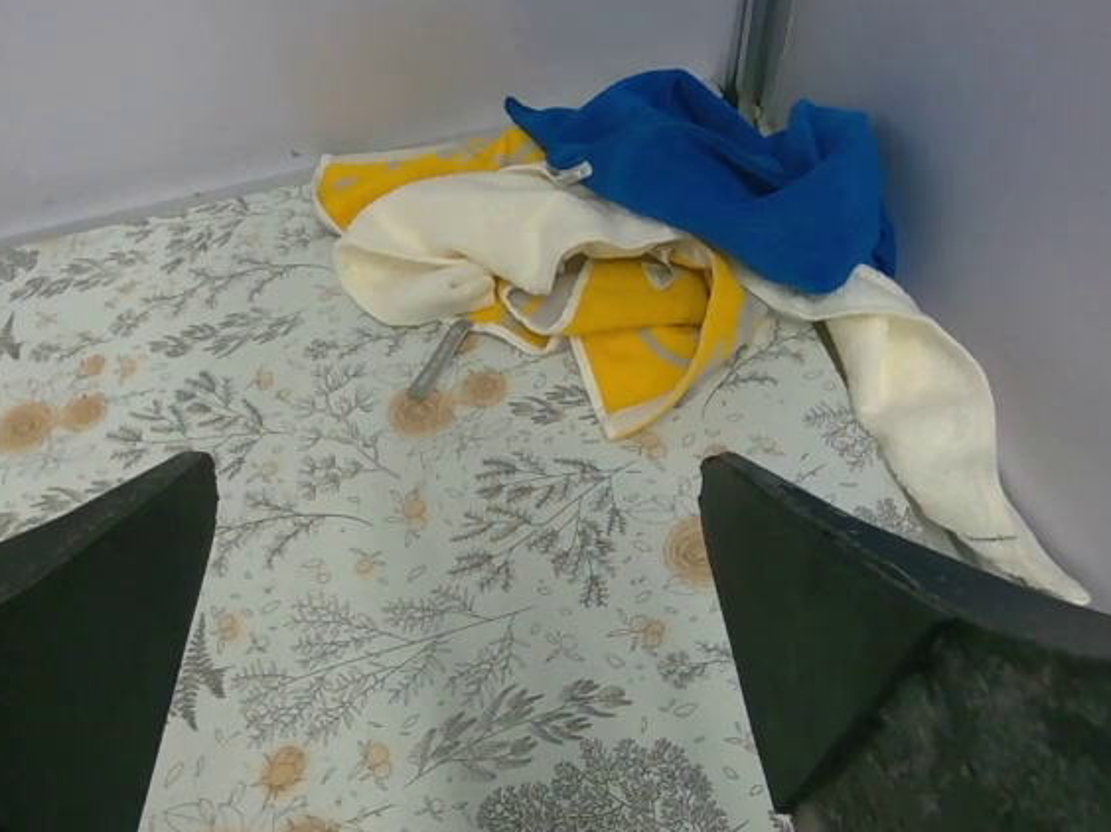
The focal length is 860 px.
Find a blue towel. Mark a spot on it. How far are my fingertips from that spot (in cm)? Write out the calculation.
Where the fingertips would meet: at (454, 468), depth: about 14.9 cm
Blue towel: at (774, 196), depth: about 48.0 cm
Forward = object depth - fingertip depth = 48.0 - 14.9 = 33.1 cm
Right of the fingertips: about 17.8 cm
Down from the fingertips: about -11.5 cm
Distance = sqrt(forward^2 + right^2 + down^2) = sqrt(33.1^2 + 17.8^2 + (-11.5)^2) = 39.3 cm
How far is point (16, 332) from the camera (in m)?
0.61
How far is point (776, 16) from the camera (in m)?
0.62
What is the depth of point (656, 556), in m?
0.44
